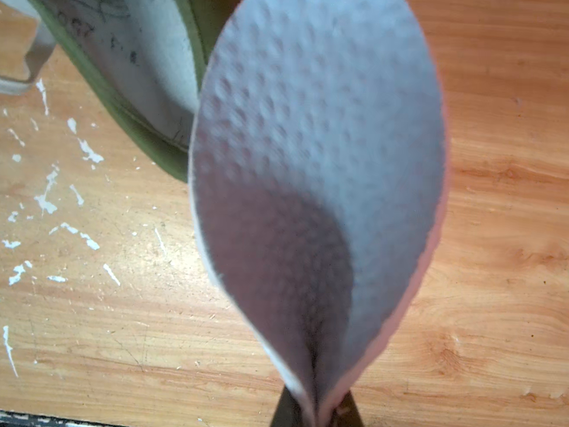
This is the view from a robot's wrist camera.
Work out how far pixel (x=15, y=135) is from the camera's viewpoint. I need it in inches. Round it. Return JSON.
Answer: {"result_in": 9}
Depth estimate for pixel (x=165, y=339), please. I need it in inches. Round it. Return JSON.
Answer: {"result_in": 10}
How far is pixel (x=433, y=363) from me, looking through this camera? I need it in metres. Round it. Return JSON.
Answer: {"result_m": 0.23}
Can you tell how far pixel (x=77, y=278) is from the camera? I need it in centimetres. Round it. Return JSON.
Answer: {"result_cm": 26}
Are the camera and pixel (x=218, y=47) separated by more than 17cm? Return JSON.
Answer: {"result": false}
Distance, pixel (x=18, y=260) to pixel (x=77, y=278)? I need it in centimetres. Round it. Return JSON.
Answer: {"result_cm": 5}
